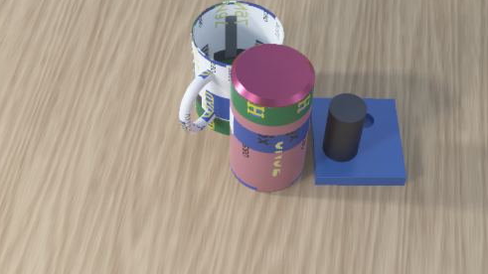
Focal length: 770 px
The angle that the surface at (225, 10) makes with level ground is 90°.
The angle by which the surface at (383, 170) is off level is 0°.
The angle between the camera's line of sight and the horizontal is 52°.
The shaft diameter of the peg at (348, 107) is 3 centimetres.
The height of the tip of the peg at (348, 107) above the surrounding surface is 6 centimetres.
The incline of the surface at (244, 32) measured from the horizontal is 90°.
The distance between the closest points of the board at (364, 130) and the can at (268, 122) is 1 centimetre.
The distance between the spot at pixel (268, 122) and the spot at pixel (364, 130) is 14 centimetres.
